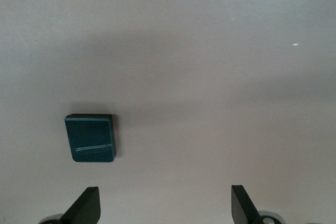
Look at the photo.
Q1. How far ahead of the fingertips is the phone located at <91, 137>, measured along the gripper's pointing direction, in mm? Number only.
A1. 196

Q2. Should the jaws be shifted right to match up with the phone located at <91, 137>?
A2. No

